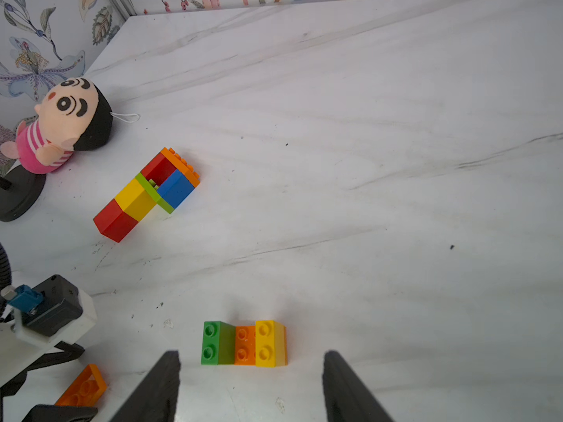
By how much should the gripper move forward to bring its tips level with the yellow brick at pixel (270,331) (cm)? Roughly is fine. 9 cm.
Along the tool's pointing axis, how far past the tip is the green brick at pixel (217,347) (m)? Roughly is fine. 0.08 m.
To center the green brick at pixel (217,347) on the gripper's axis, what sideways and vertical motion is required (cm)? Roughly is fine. 3 cm left, then 9 cm down.
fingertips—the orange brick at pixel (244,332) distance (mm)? 147 mm.
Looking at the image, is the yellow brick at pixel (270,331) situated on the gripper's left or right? Right.
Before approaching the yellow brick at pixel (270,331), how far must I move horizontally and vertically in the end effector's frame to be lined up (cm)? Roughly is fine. 2 cm right, then 8 cm down.
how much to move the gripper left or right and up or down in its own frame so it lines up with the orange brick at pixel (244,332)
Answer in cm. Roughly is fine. 1 cm left, then 10 cm down.
